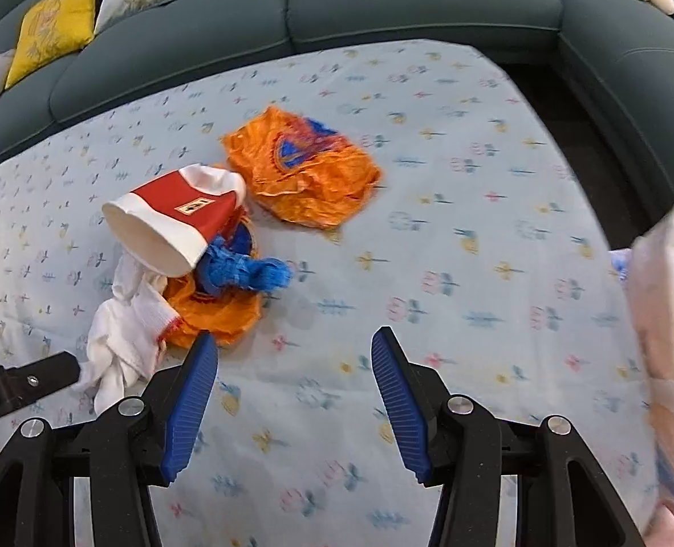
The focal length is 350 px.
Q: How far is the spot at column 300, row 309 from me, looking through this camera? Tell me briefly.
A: The spot at column 300, row 309 appears at a camera distance of 9 in.
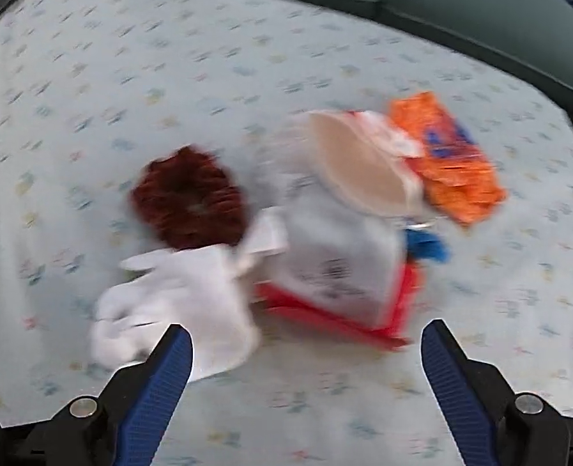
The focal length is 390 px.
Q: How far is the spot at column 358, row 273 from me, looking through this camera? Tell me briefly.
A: The spot at column 358, row 273 appears at a camera distance of 9 in.
